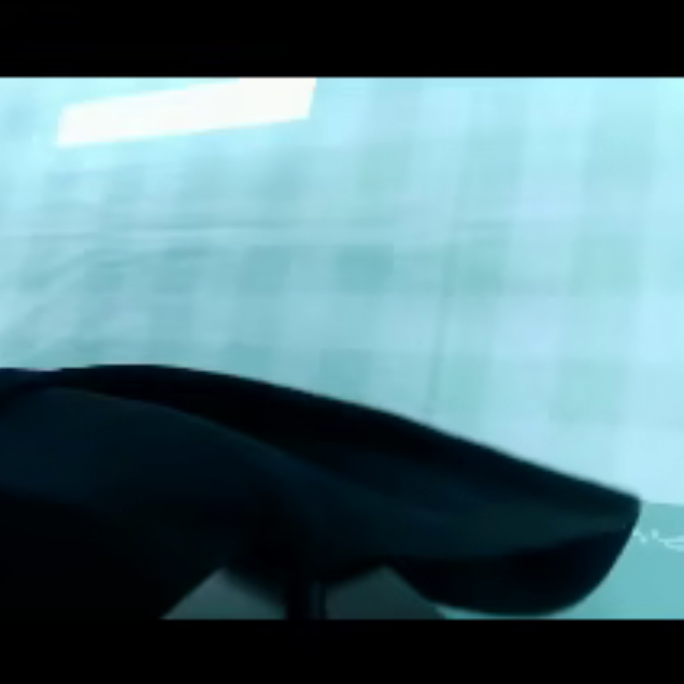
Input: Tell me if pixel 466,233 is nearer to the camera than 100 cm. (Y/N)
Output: Y
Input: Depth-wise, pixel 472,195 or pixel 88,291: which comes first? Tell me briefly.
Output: Weighing pixel 472,195 against pixel 88,291 for camera distance, the nearer is pixel 472,195.
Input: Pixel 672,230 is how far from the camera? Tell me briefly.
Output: The range from the camera to pixel 672,230 is 44.6 cm.
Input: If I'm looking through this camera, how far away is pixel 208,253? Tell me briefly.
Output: Pixel 208,253 appears at a camera distance of 57.5 cm.
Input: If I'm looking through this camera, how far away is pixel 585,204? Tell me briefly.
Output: In this image, the depth of pixel 585,204 is roughly 47.2 cm.
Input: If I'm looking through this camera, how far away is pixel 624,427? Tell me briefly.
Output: Pixel 624,427 is at a depth of 42.0 cm.
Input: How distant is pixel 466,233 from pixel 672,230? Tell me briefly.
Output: Between pixel 672,230 and pixel 466,233, the distance is 12.0 cm.
